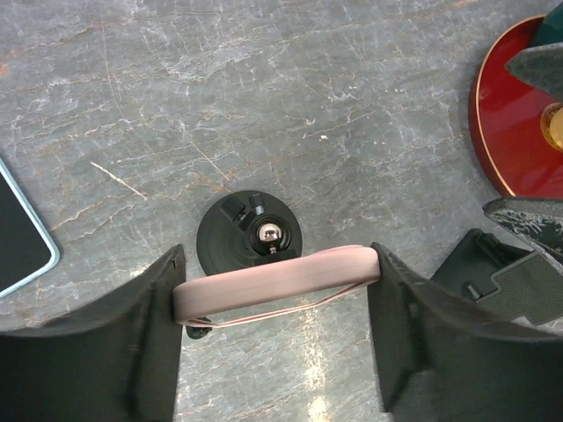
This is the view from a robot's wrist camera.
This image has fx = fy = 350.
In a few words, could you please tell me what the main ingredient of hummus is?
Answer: Chickpeas, usually cooked and mashed
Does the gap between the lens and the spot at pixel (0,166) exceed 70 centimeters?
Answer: no
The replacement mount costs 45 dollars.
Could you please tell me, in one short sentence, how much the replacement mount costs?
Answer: The replacement mount costs 45 dollars.
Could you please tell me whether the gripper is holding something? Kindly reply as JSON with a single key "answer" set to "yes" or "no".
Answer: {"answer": "yes"}
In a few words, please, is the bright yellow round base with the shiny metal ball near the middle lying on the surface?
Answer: Yes, but the base is black.
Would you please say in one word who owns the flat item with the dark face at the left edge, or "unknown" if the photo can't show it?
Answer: Unknown
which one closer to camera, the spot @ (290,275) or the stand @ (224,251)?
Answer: the spot @ (290,275)
